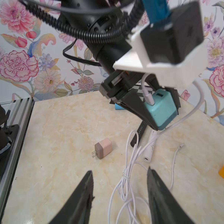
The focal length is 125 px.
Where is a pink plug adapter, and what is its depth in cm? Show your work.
Pixel: (103, 148)
Edge pixels: (92, 156), (111, 142)
Size in the image = sqrt((111 - 92)^2 + (156 - 142)^2) = 24 px
Actual size ≈ 7.1 cm
Distance from the camera = focal length * actual size / size in the image = 125 * 7.1 / 24 = 37.0 cm
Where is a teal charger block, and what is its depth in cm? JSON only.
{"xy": [161, 108], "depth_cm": 16.6}
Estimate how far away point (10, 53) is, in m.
0.538
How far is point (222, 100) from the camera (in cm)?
49.9
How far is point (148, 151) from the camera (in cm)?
38.3
